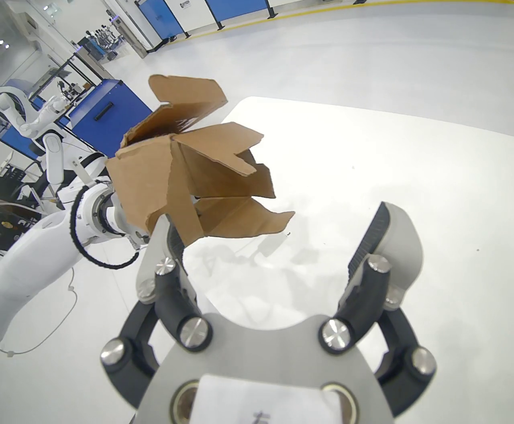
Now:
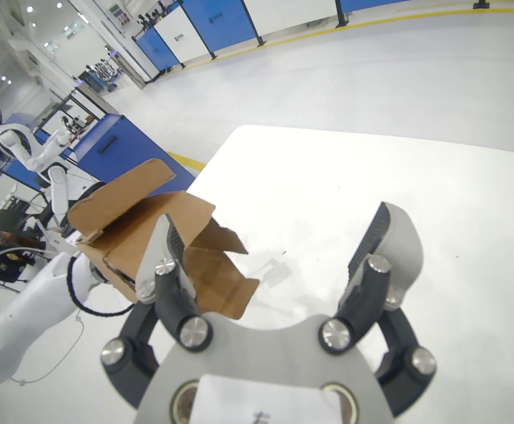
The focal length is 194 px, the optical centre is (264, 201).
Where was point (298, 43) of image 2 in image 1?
[312, 17]
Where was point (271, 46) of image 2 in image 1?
[283, 19]
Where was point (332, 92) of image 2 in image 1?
[345, 72]
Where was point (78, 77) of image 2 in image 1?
[77, 42]
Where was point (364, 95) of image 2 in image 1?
[378, 78]
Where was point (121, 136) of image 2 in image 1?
[118, 103]
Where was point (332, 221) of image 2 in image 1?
[343, 202]
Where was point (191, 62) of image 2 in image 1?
[196, 31]
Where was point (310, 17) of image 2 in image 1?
out of view
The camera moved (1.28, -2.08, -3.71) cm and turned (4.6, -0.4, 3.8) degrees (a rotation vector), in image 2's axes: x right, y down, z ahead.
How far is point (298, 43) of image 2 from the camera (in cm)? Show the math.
Match in image 1: (312, 17)
Lens distortion: too large to triangulate
Depth ≈ 270.9 cm
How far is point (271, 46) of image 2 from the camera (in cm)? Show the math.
Match in image 1: (283, 19)
Lens distortion: too large to triangulate
Depth ≈ 307.2 cm
